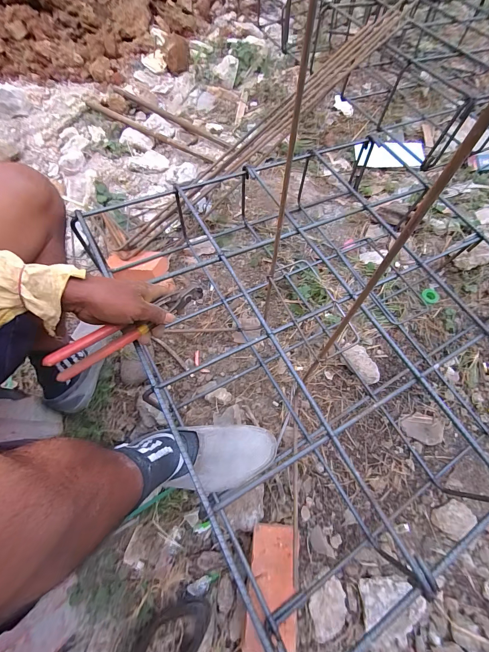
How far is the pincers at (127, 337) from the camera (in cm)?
41.1
